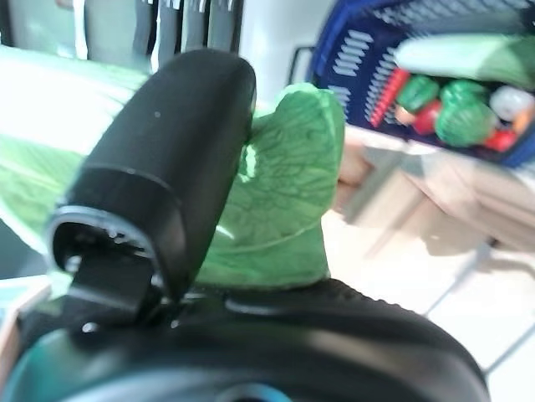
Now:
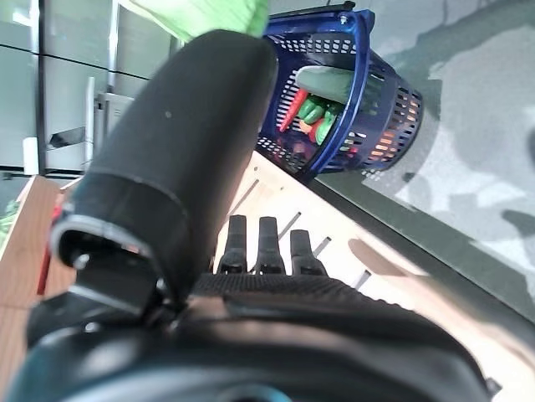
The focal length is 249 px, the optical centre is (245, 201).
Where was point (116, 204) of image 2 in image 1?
on the gripper
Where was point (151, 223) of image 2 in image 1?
on the gripper
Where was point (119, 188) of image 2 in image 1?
on the gripper
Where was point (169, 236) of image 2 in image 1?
on the gripper
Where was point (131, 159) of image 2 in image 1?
on the gripper
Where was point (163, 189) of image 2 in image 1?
on the gripper
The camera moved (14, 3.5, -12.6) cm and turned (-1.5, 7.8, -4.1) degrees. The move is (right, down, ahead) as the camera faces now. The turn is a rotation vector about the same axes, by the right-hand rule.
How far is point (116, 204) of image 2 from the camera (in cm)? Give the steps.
Match in image 1: it moves with the camera, so can't triangulate
Depth by eye ≈ 5.0 cm
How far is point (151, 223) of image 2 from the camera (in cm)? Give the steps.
Match in image 1: it moves with the camera, so can't triangulate
Depth by eye ≈ 5.1 cm
